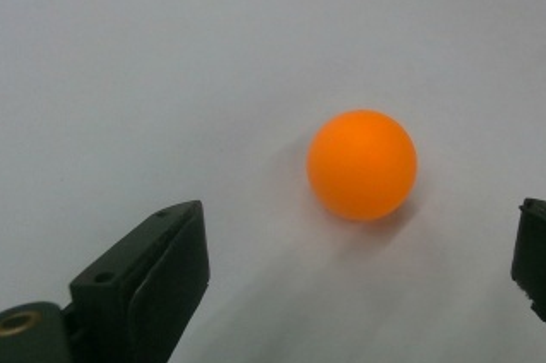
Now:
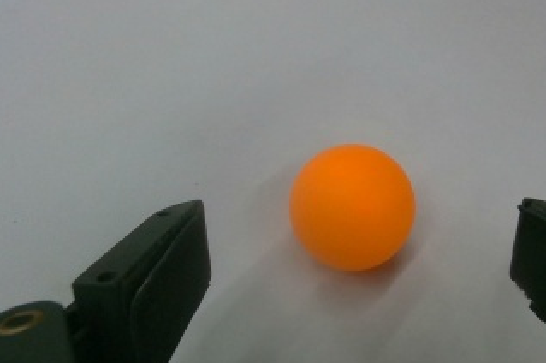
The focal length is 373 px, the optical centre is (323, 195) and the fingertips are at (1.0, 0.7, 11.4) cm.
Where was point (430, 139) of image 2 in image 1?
[431, 116]
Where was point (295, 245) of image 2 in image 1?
[310, 201]
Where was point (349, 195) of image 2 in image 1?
[360, 152]
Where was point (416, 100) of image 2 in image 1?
[419, 82]
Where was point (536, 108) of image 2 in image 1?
[531, 93]
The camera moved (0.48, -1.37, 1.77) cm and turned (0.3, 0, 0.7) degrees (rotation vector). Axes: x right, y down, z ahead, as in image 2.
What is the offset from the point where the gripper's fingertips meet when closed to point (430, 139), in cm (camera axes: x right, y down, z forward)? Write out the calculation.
In image 1: (431, 116)
Lens distortion: small
Corrected for the turn = (431, 116) rotated by (-0.3, 0, -0.7) degrees = (430, 117)
Disparity in y = 117 − 139 = -22 px
Pixels from centre = 117 − 195 = -78 px
Depth = (focal length × move down − pixels from centre × move ahead) ÷ disparity = (373 × (-1.37) − (-78) × 1.77) ÷ (-22) = (-511.01 − (-138.06)) ÷ (-22) = -372.95 ÷ (-22) = 17.0 cm
Right of the camera = (x − centre x) × depth ÷ focal length = (430 − 323) × 17.0 ÷ 373 = 4.9 cm
Down from the camera = (y − centre y) × depth ÷ focal length = (139 − 195) × 17.0 ÷ 373 = -2.6 cm
From the fingertips = (right, down, depth) − fingertips = (4.9, -2.6, 17.0) − (1.0, 0.7, 11.4) = (3.9, -3.3, 5.6) cm
Between the fingers? no
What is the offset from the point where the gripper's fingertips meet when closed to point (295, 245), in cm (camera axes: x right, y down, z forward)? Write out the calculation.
In image 1: (310, 201)
Lens distortion: small
Corrected for the turn = (310, 201) rotated by (-0.3, 0, -0.7) degrees = (310, 203)
Disparity in y = 203 − 245 = -42 px
Pixels from centre = 203 − 195 = 8 px
Depth = (focal length × move down − pixels from centre × move ahead) ÷ disparity = (373 × (-1.37) − 8 × 1.77) ÷ (-42) = (-511.01 − 14.16) ÷ (-42) = -525.17 ÷ (-42) = 12.5 cm
Right of the camera = (x − centre x) × depth ÷ focal length = (295 − 323) × 12.5 ÷ 373 = -0.9 cm
Down from the camera = (y − centre y) × depth ÷ focal length = (245 − 195) × 12.5 ÷ 373 = 1.7 cm
From the fingertips = (right, down, depth) − fingertips = (-0.9, 1.7, 12.5) − (1.0, 0.7, 11.4) = (-1.9, 1.0, 1.1) cm
Between the fingers? maybe
